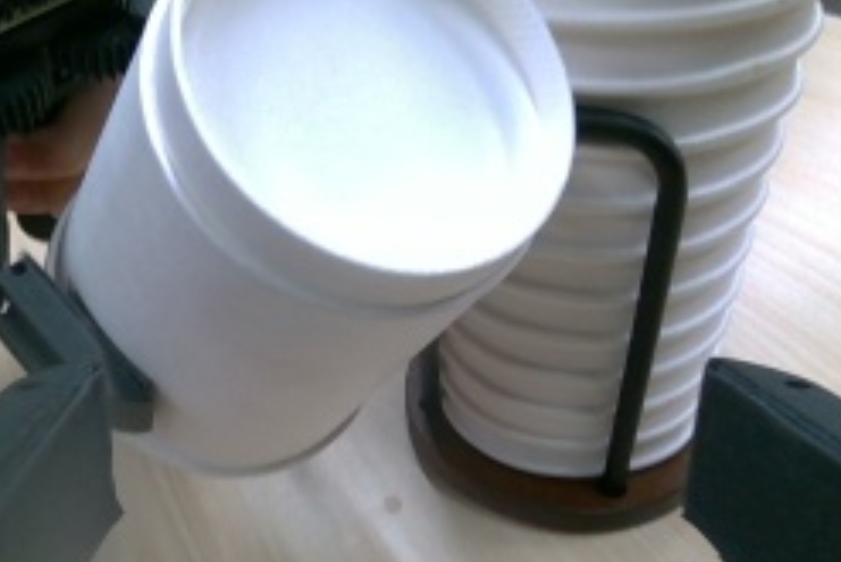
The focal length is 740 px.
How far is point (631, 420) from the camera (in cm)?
20.1
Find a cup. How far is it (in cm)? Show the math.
Location: (325, 175)
Endpoints: (113, 111), (500, 280)
Apparent span = sqrt((500 - 113)**2 + (280 - 111)**2) = 422 px
Physical span ~ 6.1 cm
Depth = focal length * physical span / apparent span = 740 * 6.1 / 422 = 10.7 cm
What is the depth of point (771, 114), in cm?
15.9
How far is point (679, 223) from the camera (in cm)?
16.2
